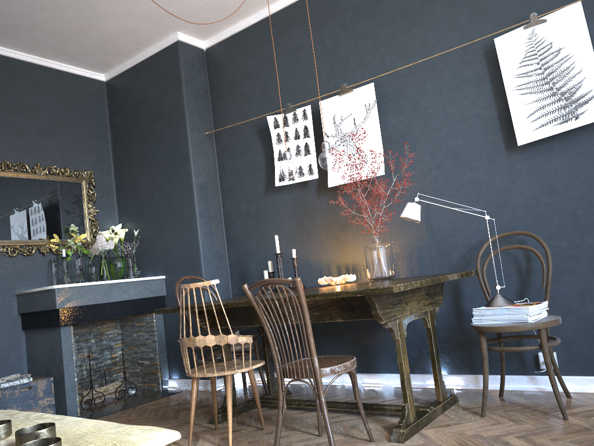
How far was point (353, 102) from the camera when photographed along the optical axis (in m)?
3.61

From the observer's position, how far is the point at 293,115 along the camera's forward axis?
12.9 feet

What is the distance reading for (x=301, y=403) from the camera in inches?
123

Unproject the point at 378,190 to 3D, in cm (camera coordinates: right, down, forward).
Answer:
(50, -25, 317)

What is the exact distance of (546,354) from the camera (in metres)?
2.46

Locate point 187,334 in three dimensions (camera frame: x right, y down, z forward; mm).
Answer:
(-929, 874, 4348)

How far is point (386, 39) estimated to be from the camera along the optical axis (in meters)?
3.56

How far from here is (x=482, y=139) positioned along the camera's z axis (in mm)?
3166

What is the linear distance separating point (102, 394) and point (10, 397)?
0.81 metres

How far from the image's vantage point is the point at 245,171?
4.35m

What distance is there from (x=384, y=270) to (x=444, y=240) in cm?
45

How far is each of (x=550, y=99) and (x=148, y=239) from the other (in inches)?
133

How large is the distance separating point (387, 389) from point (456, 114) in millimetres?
1845

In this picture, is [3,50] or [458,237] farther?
[3,50]

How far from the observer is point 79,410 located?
3954mm

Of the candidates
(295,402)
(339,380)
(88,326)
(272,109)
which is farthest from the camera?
(88,326)

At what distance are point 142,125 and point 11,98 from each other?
1066 millimetres

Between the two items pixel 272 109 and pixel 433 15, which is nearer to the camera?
pixel 433 15

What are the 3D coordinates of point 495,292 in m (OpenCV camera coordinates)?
(1.20, 0.37, 3.12)

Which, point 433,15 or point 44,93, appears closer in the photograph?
point 433,15

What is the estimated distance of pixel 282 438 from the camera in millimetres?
2643

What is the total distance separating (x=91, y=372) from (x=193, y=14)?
3119 millimetres

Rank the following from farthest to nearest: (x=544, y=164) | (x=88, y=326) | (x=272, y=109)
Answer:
(x=88, y=326), (x=272, y=109), (x=544, y=164)
